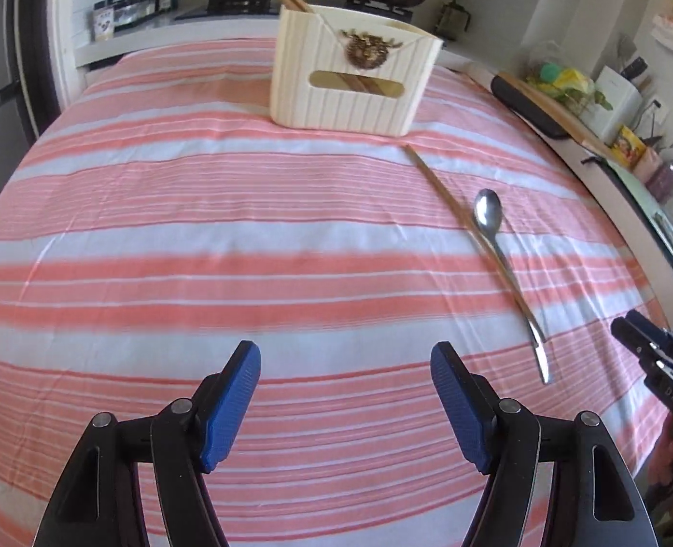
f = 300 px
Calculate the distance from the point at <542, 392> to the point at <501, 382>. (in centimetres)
4.1
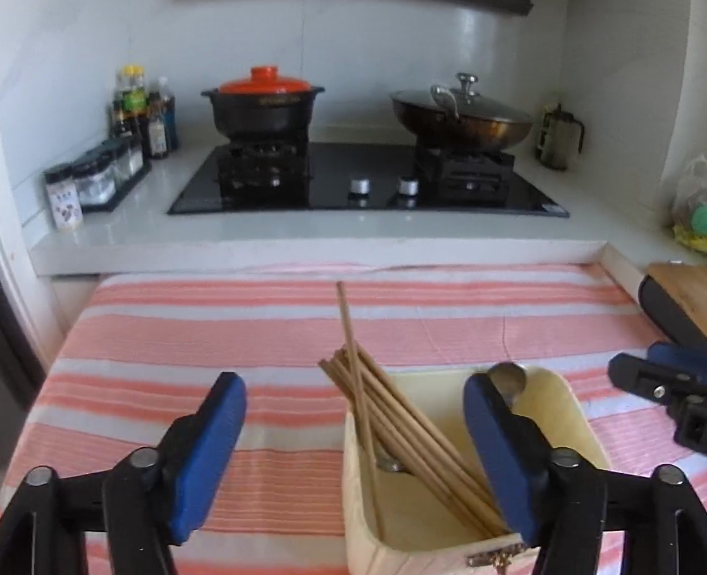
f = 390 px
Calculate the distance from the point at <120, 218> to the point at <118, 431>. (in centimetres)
41.1
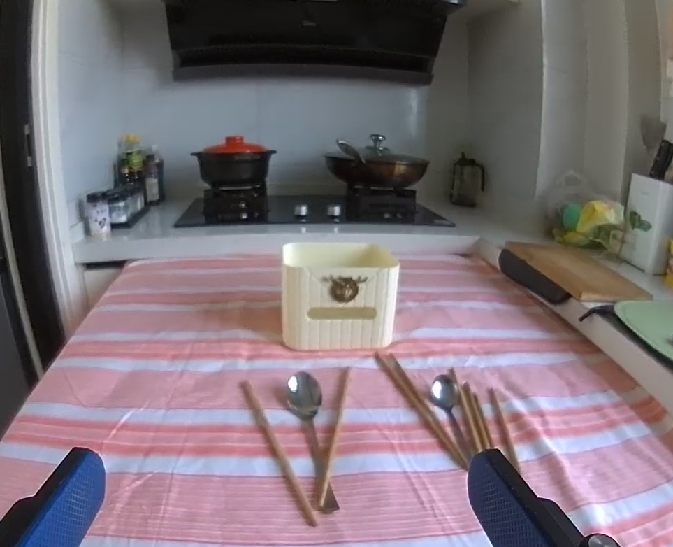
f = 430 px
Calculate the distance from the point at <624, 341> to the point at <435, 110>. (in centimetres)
120.3
